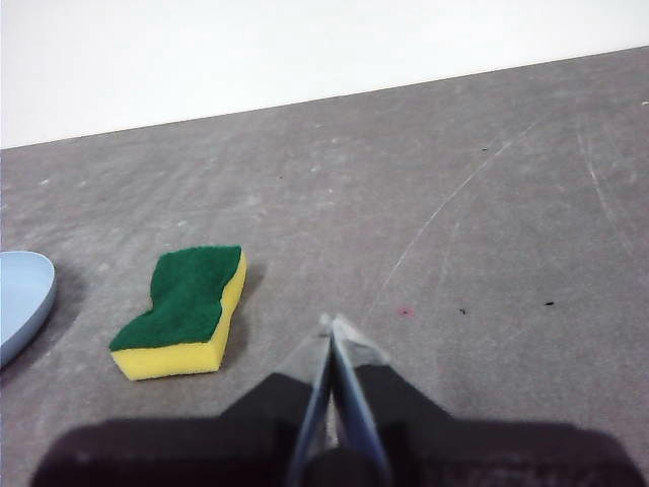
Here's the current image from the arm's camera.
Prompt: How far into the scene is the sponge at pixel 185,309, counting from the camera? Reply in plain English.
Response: It's 29.9 cm away.

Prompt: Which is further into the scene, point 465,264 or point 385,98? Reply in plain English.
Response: The more distant is point 385,98.

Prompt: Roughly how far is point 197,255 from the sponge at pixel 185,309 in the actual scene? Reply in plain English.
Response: Looks like 5.8 cm.

